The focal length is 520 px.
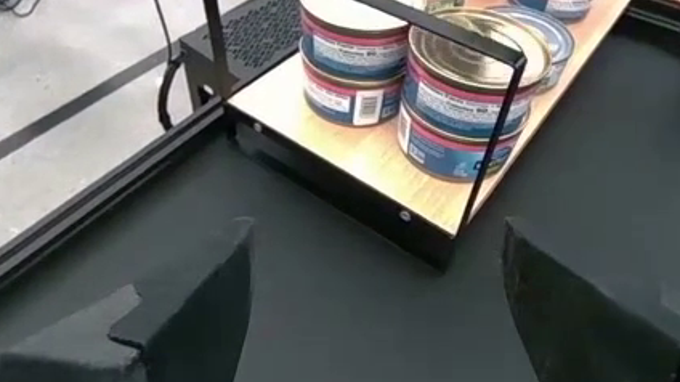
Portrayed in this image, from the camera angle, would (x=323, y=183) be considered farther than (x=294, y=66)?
No

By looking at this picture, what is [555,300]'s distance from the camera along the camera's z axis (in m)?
0.09

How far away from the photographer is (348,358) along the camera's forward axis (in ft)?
1.03

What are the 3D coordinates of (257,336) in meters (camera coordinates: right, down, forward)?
(-0.050, 0.088, 0.321)

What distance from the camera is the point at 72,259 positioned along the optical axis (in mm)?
346

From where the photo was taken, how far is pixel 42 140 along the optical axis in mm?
1541

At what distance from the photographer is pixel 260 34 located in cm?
99.9

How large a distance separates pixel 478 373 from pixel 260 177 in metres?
0.21

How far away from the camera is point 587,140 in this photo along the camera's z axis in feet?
1.48

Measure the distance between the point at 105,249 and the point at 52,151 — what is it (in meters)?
1.35

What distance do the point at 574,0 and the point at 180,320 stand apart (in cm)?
50.9

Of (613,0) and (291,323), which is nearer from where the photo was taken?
(291,323)

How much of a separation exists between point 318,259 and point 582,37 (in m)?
0.33

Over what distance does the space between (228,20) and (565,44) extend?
77.3 centimetres

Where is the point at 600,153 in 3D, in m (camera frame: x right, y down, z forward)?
(0.221, -0.032, 0.444)

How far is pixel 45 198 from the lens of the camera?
1394 mm

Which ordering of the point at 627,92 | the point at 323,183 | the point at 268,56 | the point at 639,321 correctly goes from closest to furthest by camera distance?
the point at 639,321 < the point at 323,183 < the point at 627,92 < the point at 268,56

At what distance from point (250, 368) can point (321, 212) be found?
12.3 cm

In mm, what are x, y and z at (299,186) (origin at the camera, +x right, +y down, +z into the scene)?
(-32, -3, 399)

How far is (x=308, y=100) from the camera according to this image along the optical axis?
15.11 inches

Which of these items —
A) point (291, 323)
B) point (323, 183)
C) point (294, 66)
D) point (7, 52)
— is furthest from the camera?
point (7, 52)

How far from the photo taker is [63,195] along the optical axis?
1405 millimetres

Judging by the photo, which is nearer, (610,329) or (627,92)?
(610,329)
